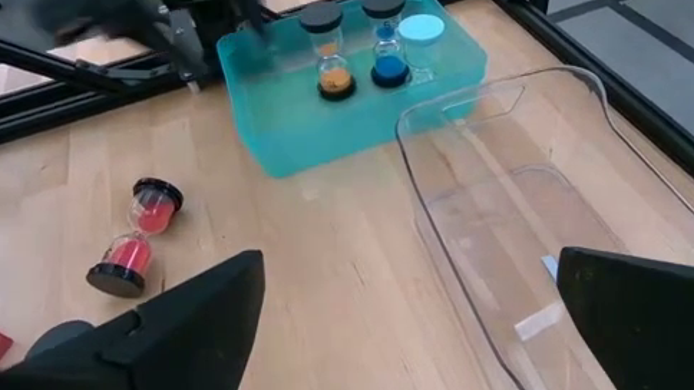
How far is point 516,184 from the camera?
0.43 metres

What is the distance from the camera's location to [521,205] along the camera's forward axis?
0.42 meters

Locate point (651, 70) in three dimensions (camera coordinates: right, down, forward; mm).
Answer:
(1148, -467, 1675)

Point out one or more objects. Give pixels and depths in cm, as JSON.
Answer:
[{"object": "blue-sand hourglass", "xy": [389, 53], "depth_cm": 53.3}, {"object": "orange-sand hourglass", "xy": [333, 62], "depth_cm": 52.0}, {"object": "pale blue disc", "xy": [420, 30], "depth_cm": 44.2}]

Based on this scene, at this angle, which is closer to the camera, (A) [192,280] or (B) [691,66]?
(A) [192,280]

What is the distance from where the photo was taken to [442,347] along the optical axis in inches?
13.85

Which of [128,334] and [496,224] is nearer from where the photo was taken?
[128,334]

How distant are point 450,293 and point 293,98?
307 millimetres

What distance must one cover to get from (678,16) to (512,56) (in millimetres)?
1855

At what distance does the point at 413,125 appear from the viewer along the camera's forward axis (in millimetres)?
497

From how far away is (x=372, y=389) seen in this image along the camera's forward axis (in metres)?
0.34

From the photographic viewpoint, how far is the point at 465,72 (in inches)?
17.74

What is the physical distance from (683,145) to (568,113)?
0.11 m

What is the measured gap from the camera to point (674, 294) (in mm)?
70

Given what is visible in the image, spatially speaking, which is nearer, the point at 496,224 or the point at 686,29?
the point at 496,224

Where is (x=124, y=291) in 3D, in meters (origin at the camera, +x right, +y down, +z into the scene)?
(-0.191, 0.083, 0.412)

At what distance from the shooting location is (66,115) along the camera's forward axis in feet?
1.92
